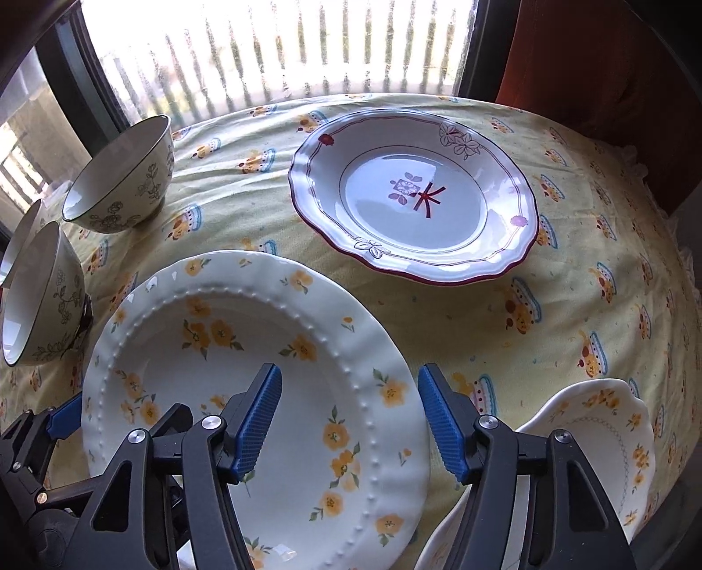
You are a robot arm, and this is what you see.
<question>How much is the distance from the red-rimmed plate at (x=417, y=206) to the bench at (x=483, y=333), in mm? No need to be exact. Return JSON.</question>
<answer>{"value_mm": 99}</answer>
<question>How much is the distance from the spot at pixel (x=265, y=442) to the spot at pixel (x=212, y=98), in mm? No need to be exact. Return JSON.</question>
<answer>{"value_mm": 2150}</answer>
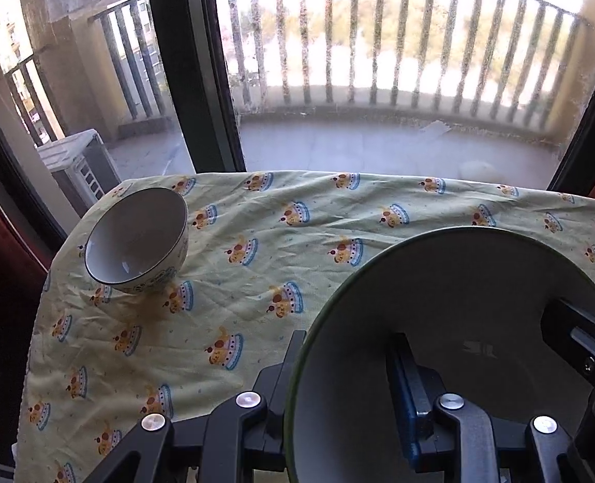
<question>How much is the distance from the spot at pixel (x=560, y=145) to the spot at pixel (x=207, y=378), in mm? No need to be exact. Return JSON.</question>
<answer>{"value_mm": 751}</answer>
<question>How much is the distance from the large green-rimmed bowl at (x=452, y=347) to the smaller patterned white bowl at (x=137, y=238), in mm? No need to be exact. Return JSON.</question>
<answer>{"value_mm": 339}</answer>
